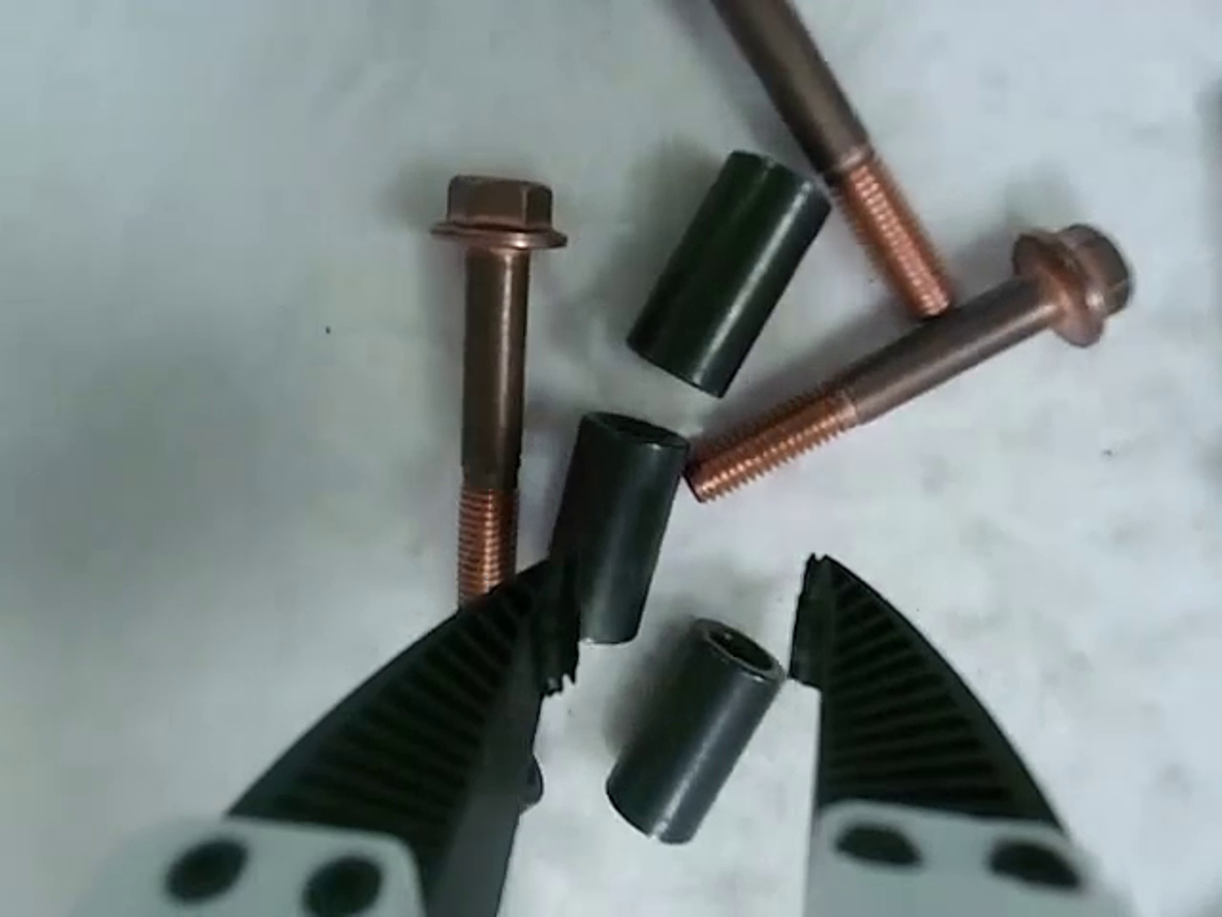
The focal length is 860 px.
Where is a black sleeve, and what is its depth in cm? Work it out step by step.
Position in the image: (697, 730)
Endpoints: (642, 830), (746, 637)
Size in pixels = √((746 − 642)² + (830 − 637)²) = 219 px
True size ≈ 3.5 cm
Depth = focal length × true size / size in pixels = 860 × 3.5 / 219 = 13.7 cm
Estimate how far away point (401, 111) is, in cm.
12.7
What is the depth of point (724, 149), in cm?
13.1
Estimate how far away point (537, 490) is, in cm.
13.9
